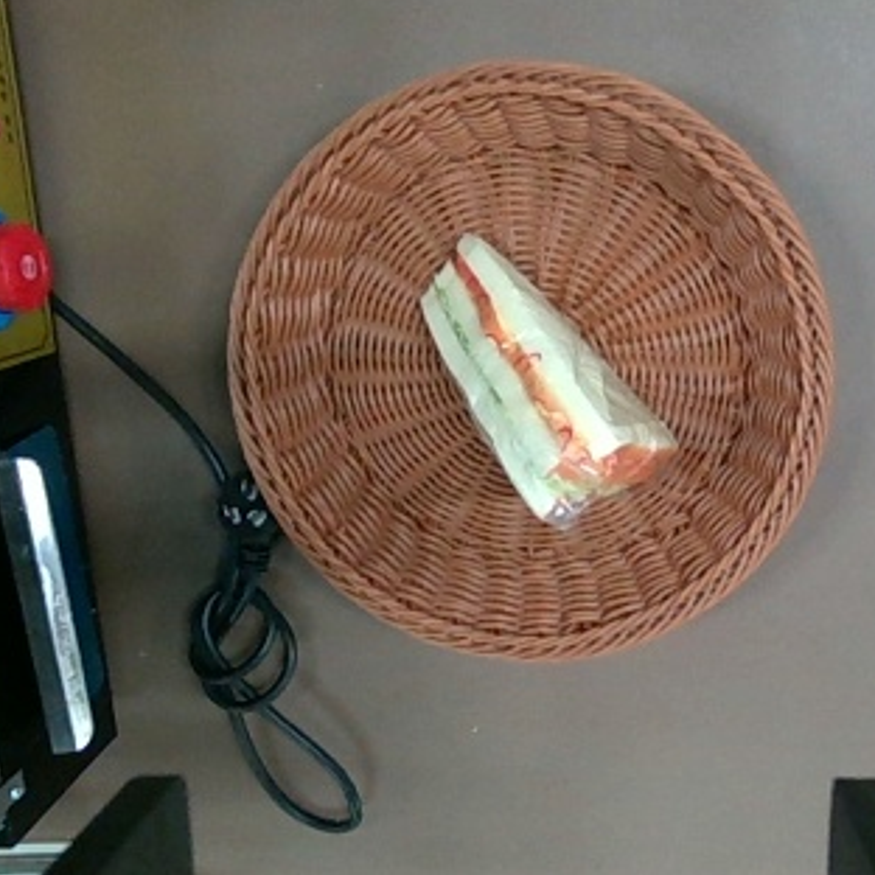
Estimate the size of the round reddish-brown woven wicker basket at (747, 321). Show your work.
Real size ≈ 29.0 cm
Edges: (228, 361), (831, 361)
Size in pixels = 831 − 228 = 603 px
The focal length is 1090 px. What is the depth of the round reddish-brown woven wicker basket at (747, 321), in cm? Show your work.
Distance from the camera = focal length × real size / size in pixels = 1090 × 29.0 / 603 = 52.4 cm
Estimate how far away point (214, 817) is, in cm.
65.8
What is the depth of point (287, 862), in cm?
66.3
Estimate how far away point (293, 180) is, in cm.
50.3
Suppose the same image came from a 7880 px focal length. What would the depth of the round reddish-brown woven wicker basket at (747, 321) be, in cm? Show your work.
Distance from the camera = focal length × real size / size in pixels = 7880 × 29.0 / 603 = 379.0 cm
